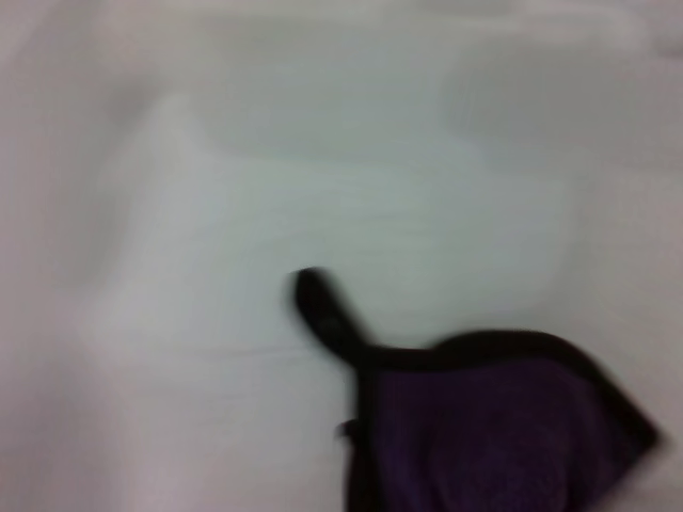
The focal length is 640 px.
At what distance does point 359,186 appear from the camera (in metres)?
0.257

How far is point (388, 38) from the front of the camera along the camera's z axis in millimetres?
282

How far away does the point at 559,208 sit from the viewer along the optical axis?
255 mm

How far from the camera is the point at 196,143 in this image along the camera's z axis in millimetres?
261

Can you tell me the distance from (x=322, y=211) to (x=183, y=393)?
85mm

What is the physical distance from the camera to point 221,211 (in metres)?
0.251

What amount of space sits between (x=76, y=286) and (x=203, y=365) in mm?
56

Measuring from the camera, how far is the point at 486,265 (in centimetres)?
24.6

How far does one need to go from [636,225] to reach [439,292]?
0.083 meters

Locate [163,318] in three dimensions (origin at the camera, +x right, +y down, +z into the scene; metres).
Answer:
(-0.067, 0.022, 0.234)

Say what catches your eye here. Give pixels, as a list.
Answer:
- rag (491, 428)

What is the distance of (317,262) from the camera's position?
244 millimetres

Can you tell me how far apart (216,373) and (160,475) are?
3.7cm

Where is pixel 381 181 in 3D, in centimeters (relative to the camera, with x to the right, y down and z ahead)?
(1.3, -3.0, 25.8)

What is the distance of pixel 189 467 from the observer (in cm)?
21.6
